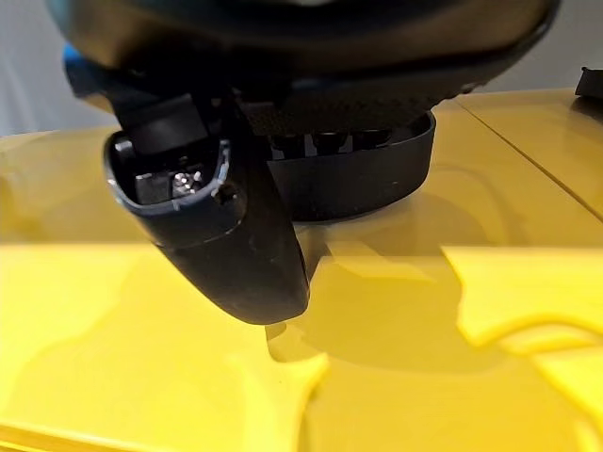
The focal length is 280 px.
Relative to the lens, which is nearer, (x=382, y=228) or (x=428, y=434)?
(x=428, y=434)

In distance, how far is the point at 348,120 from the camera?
6.8cm

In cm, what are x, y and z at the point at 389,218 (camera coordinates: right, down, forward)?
(5.1, -0.9, 16.2)

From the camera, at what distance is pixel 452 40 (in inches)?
1.88

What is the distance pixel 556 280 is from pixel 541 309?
0.020 metres

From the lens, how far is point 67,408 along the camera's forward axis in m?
0.104

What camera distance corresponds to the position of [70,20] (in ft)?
0.139

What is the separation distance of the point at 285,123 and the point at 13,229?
0.259 metres

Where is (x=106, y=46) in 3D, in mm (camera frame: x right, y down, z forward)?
(-31, -30, 46)

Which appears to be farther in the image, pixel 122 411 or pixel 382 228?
pixel 382 228

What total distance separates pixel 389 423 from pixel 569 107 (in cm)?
38.8

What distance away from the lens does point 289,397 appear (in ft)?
0.327

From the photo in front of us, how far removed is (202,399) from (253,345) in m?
0.025

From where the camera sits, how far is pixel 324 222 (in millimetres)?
164

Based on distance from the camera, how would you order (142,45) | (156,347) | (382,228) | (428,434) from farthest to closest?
1. (382,228)
2. (156,347)
3. (428,434)
4. (142,45)

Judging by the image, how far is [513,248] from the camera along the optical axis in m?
0.138

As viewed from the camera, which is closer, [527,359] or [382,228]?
[527,359]

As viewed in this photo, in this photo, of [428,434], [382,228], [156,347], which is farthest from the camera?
[382,228]

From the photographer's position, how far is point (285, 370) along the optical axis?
10.6 centimetres

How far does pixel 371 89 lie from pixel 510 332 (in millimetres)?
112

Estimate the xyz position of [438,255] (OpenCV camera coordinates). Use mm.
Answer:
(66, 10, 135)

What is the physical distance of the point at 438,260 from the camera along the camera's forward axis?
0.434 ft
